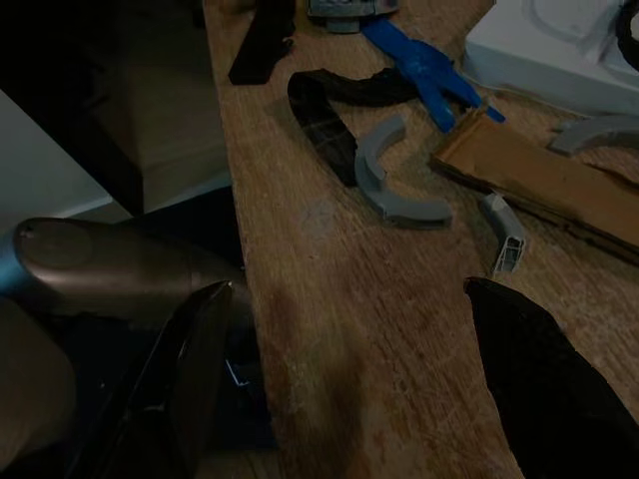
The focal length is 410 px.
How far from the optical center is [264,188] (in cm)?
21.8

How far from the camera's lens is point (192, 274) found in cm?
38.8

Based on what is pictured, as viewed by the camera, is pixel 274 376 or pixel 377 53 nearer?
pixel 274 376

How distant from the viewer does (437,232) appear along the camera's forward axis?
0.194m

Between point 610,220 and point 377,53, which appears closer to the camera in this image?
point 610,220

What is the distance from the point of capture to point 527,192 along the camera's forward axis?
0.178 meters

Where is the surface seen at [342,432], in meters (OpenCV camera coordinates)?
(0.009, 0.077, 0.156)

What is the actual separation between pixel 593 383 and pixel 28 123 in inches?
42.35

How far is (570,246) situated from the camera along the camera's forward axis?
0.602ft

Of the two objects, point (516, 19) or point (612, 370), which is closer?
point (612, 370)

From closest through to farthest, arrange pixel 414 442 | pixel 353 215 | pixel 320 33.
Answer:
1. pixel 414 442
2. pixel 353 215
3. pixel 320 33

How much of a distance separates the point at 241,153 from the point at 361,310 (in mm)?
116

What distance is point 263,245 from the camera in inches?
7.98

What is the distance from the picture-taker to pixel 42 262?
0.971 ft

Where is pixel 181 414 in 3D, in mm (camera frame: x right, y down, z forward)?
(-25, 32, 72)

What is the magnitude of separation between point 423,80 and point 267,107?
3.69 inches

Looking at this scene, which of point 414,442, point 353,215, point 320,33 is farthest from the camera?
point 320,33

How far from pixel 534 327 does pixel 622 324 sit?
0.382ft

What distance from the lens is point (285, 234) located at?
0.668 ft

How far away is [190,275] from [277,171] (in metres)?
0.205

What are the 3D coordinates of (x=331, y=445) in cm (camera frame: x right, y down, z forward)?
(0.5, 8.1, 15.5)

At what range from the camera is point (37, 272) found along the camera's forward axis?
0.292 m
